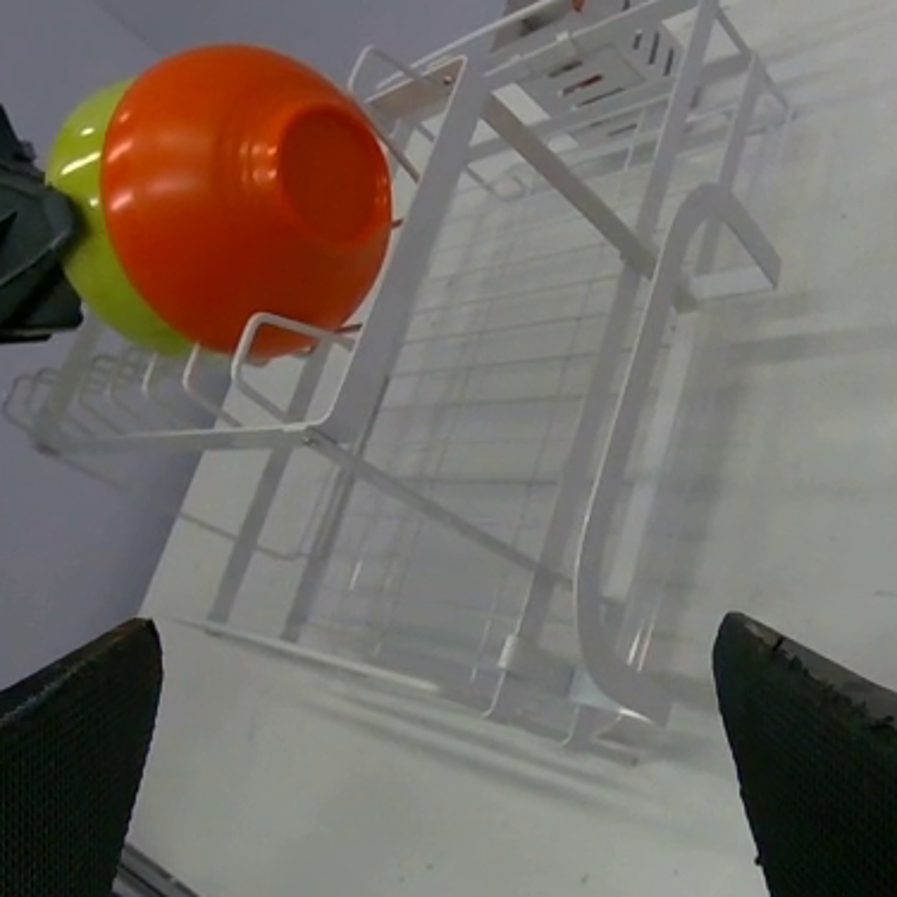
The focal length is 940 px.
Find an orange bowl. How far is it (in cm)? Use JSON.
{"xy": [246, 184], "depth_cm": 29.6}
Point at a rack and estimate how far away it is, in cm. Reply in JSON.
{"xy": [633, 89], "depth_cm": 59.1}
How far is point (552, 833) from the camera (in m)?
0.474
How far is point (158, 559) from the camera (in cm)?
96.1
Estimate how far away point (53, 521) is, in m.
0.893
